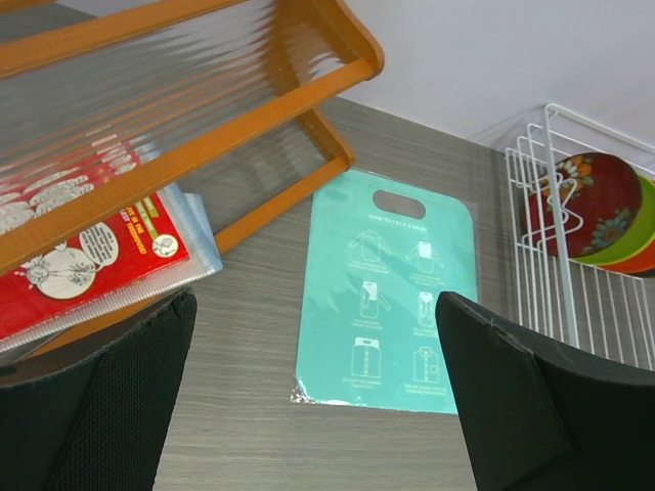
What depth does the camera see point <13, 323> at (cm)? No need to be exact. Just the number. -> 33
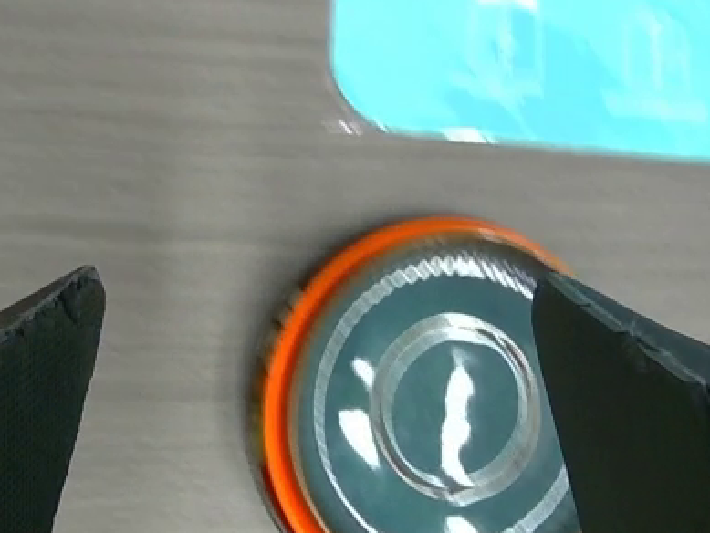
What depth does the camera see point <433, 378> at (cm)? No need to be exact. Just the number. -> 28
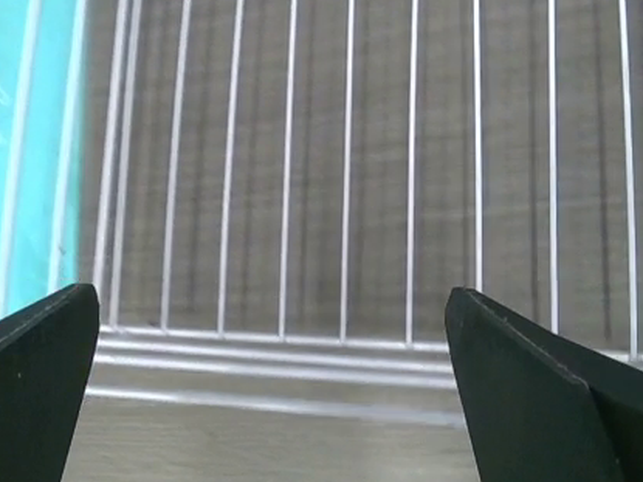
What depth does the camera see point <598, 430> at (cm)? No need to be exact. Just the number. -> 8
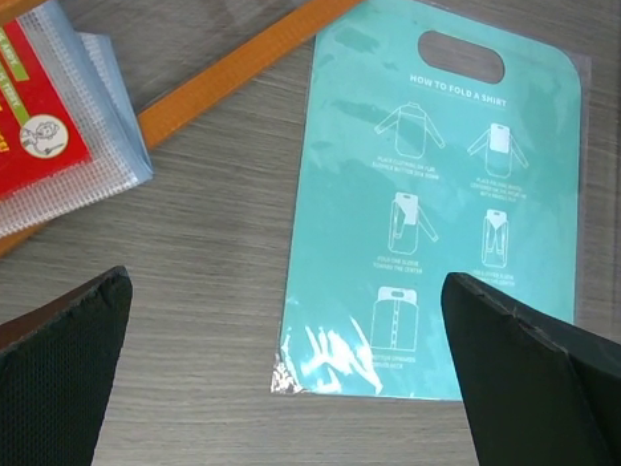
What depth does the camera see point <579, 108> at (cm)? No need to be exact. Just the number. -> 46
